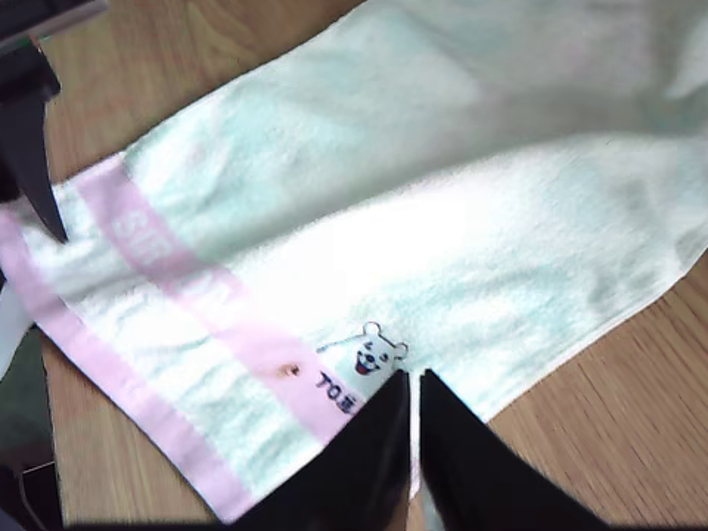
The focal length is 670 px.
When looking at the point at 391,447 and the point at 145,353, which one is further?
the point at 145,353

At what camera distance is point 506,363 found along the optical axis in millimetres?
271

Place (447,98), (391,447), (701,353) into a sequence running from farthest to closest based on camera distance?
1. (447,98)
2. (701,353)
3. (391,447)

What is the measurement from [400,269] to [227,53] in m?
0.167

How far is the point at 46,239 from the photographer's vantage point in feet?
1.003

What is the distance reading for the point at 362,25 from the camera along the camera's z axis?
0.384 meters

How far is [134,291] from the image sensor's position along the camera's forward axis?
0.293 metres

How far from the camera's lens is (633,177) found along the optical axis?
0.328 meters

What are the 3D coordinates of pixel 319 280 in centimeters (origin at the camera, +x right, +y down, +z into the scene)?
(-1.5, 0.7, 29.2)

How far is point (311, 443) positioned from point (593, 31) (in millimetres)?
290

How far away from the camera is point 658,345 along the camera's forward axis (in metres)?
0.277

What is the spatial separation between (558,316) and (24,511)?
0.780 metres

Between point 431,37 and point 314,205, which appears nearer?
point 314,205

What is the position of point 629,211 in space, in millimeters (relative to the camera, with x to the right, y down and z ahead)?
(134, -26, 316)

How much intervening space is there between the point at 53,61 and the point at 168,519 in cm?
25.0

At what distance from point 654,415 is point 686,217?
107 mm

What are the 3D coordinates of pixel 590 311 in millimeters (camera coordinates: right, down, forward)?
(103, 20, 286)

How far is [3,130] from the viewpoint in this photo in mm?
252

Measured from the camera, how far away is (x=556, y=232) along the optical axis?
0.309m

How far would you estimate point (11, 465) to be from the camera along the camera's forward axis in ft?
3.032

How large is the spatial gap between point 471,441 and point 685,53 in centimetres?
36.3

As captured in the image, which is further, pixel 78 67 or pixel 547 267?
pixel 78 67

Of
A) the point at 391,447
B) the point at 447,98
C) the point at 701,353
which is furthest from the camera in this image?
the point at 447,98
